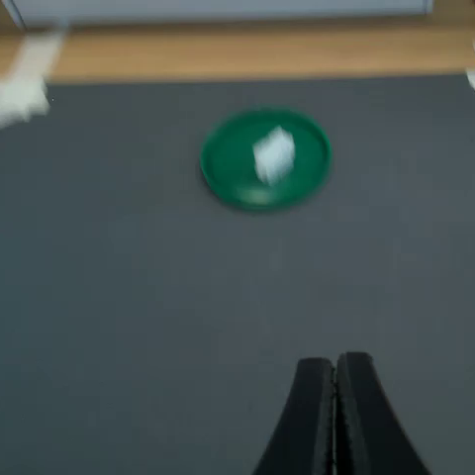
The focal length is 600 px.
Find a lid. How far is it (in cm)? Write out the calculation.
Pixel: (232, 182)
Opposite edges: (200, 159), (331, 159)
Apparent size = 331 - 200 = 131 px
Physical size ≈ 8.9 cm
Distance = focal length × physical size / apparent size = 600 × 8.9 / 131 = 40.8 cm
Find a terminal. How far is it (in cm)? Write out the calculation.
Pixel: (274, 157)
Opposite edges: (255, 172), (293, 141)
Apparent size = √((293 - 255)² + (172 - 141)²) = 49 px
Physical size ≈ 3.3 cm
Distance = focal length × physical size / apparent size = 600 × 3.3 / 49 = 40.4 cm
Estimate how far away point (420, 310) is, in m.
0.35
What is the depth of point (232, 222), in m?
0.39
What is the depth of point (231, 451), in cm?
30.6
